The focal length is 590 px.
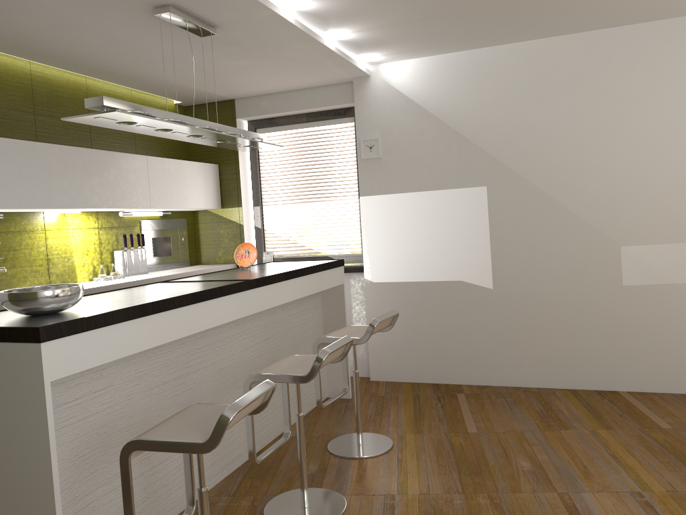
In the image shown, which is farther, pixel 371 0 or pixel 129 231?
pixel 129 231

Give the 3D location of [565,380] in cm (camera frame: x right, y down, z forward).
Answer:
(177, 98, 473)

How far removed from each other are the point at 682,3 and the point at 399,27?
1890 millimetres

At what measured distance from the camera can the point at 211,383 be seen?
3.34 meters

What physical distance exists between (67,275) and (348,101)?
9.02 ft

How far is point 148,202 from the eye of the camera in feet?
15.8

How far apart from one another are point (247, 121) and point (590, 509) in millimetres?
4490

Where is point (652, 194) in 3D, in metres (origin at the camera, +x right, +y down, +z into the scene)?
(2.30, -0.47, 4.41)

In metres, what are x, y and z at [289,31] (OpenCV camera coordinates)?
(-0.35, -1.45, 3.81)

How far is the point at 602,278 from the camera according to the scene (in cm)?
458

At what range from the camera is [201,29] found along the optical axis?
11.7 ft

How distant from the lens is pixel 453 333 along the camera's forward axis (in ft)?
16.5

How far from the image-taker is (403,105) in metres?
5.02

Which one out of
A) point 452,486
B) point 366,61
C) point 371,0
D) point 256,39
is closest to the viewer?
point 452,486

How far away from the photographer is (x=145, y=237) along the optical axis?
17.3 feet

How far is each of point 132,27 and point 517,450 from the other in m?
3.43

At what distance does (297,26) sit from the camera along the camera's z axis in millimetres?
3730

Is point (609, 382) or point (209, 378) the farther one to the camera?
point (609, 382)

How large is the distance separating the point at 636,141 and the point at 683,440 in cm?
214

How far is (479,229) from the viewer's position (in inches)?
192

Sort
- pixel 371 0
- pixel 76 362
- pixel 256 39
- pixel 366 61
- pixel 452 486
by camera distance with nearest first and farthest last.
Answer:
1. pixel 76 362
2. pixel 452 486
3. pixel 371 0
4. pixel 256 39
5. pixel 366 61

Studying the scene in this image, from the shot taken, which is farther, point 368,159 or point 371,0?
point 368,159

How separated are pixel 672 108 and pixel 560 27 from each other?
1005 millimetres
